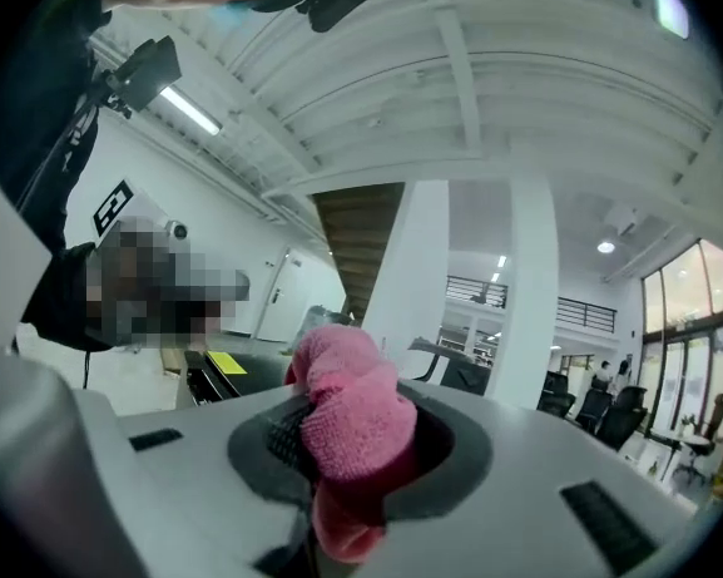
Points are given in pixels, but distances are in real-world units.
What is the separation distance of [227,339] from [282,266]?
68.44 inches

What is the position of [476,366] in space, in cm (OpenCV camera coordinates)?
(76.7, 51.9, 110.4)

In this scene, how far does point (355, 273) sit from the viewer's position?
10.087 feet

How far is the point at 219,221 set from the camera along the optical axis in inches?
98.09

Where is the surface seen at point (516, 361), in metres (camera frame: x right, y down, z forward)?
(0.686, 0.323, 0.674)

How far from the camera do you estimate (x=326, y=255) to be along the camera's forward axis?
15.268 feet

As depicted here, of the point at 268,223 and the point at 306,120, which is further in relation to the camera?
the point at 268,223

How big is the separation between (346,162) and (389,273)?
123.4 centimetres

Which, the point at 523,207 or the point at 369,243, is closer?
the point at 523,207

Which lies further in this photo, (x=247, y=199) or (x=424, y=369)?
(x=247, y=199)

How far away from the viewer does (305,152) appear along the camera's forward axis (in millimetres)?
1771

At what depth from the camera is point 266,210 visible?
109.53 inches

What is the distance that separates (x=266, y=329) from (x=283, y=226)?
2148 mm

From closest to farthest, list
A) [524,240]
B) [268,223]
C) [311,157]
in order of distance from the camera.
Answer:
[524,240]
[311,157]
[268,223]

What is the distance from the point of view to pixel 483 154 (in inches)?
40.92

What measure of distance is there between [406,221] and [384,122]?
2.891ft

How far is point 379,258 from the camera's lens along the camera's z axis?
8.683ft

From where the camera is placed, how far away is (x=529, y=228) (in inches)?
31.11

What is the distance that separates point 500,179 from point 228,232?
357.6 centimetres

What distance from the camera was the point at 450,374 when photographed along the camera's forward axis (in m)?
1.183

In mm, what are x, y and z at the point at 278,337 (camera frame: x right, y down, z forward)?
(-1855, 1104, 3993)

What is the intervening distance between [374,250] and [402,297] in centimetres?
108.9

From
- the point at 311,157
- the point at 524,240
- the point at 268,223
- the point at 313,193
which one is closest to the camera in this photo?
the point at 524,240
